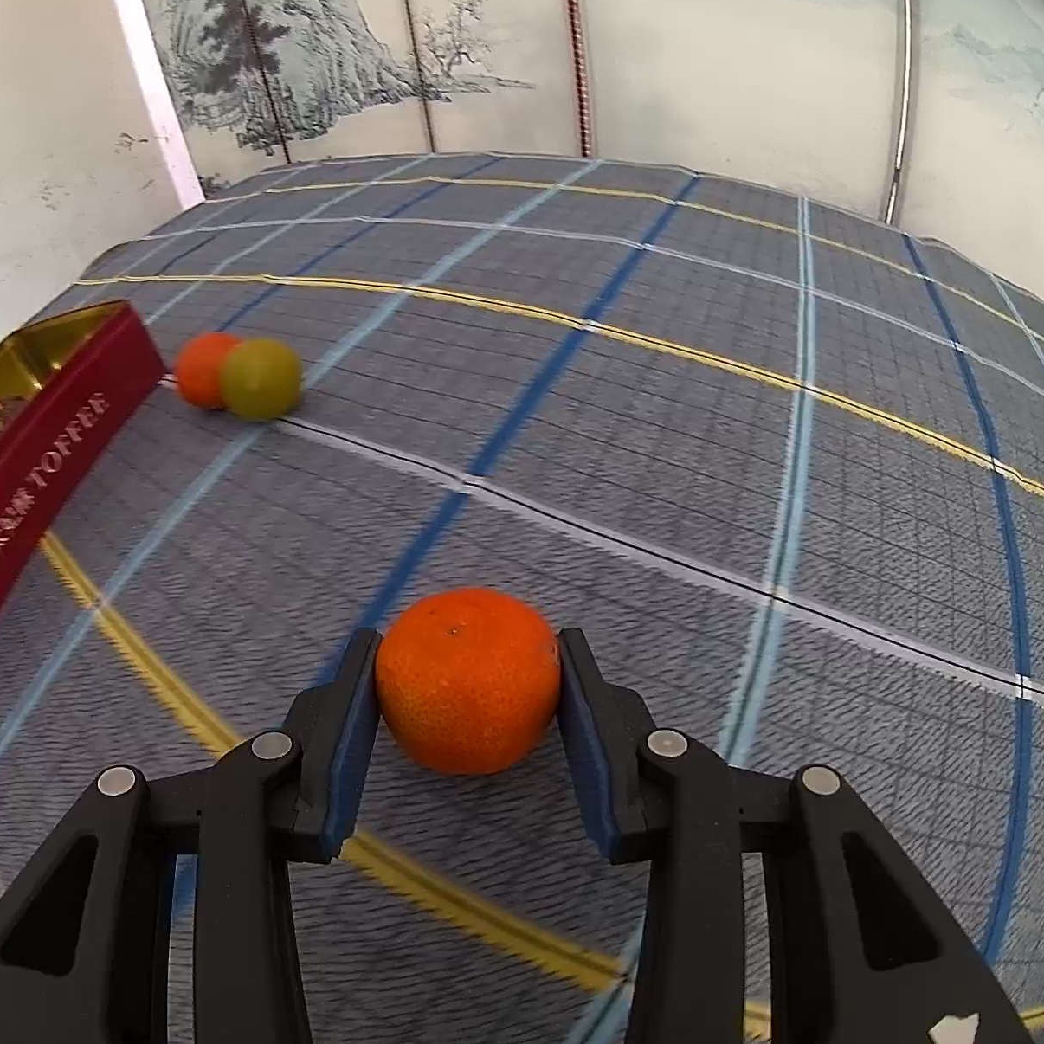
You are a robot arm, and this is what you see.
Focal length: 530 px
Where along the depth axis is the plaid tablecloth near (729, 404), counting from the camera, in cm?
19cm

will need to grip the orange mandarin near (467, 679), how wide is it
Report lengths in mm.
36mm

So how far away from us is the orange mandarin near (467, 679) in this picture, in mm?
94mm

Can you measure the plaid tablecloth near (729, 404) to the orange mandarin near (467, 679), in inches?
6in

